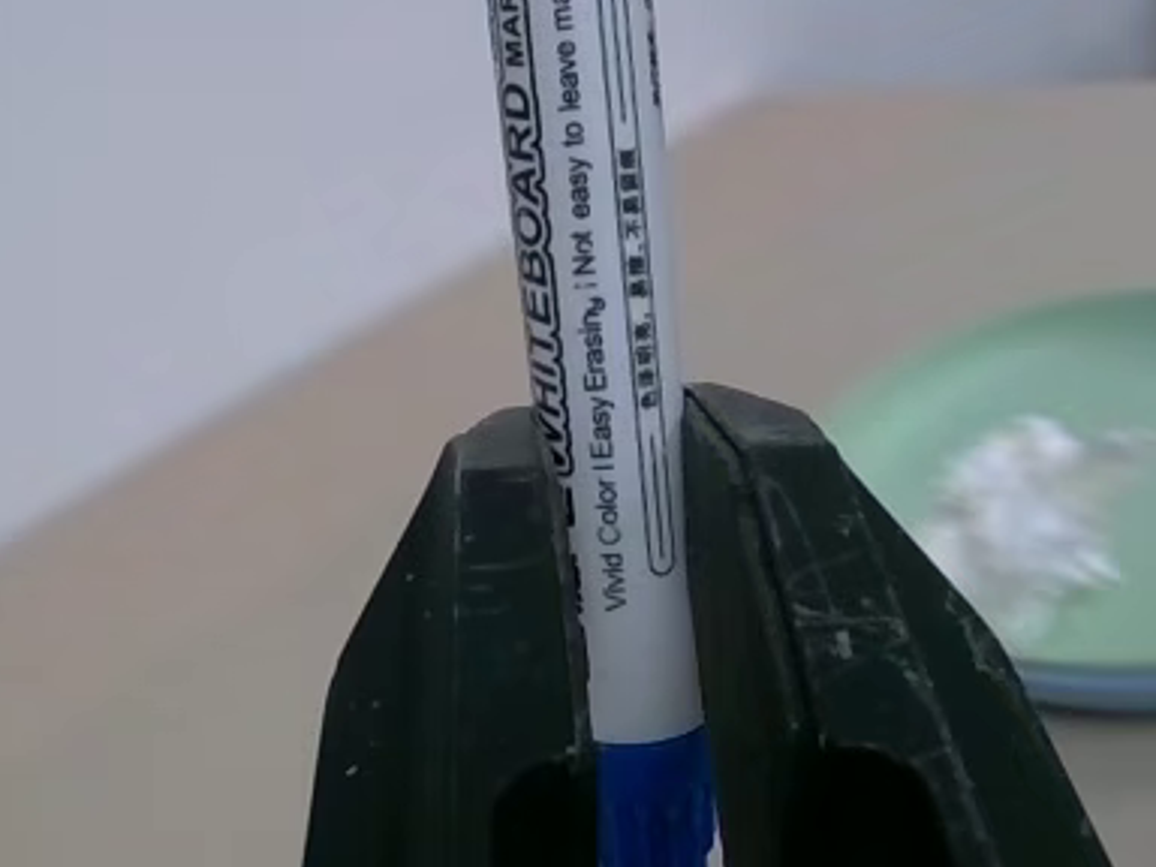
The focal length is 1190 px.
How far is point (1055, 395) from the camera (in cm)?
41.1
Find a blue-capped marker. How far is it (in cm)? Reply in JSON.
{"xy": [570, 182], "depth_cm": 8.5}
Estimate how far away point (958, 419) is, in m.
0.41
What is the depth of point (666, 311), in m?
0.09
